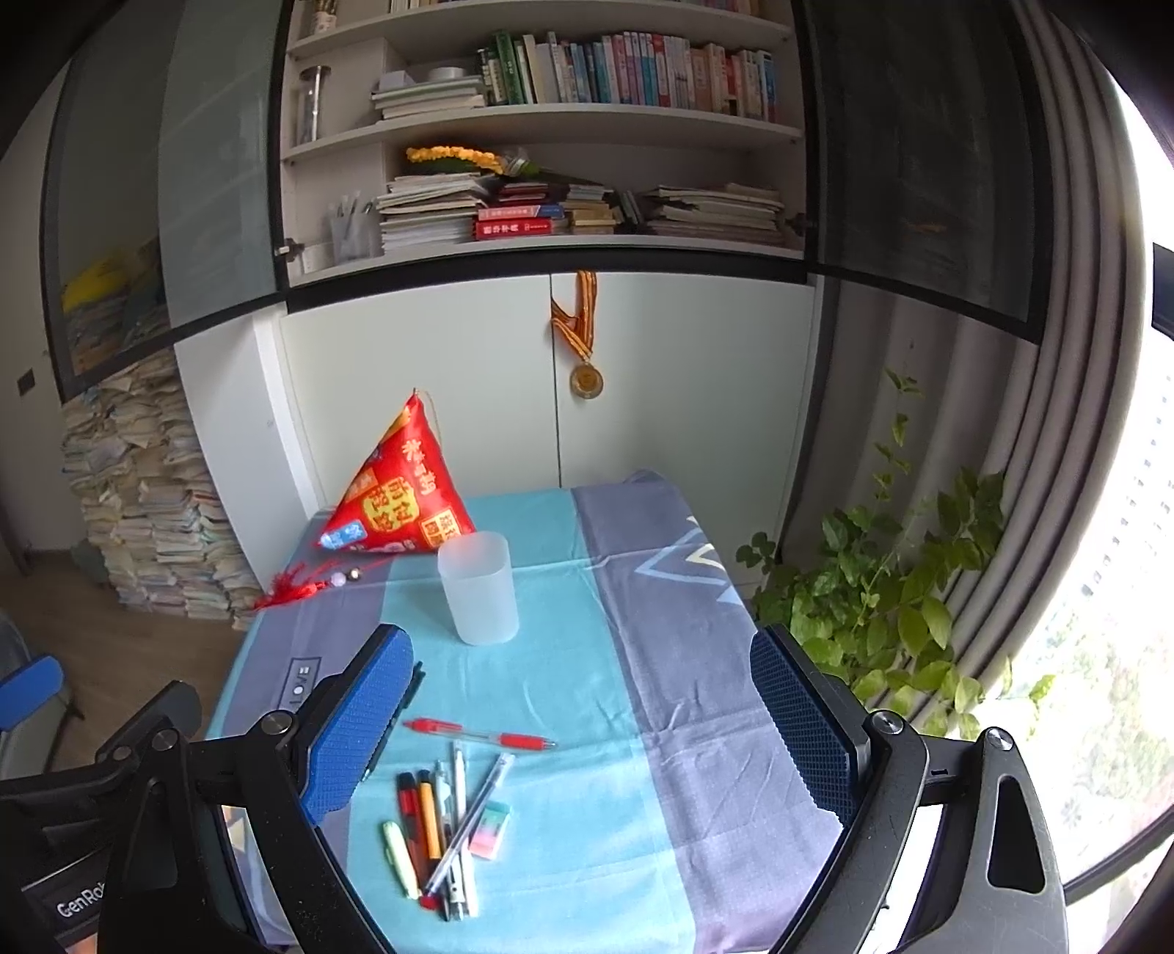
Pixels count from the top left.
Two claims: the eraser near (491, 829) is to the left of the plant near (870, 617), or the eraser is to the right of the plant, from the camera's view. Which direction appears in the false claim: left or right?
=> right
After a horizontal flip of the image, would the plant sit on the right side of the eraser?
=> no
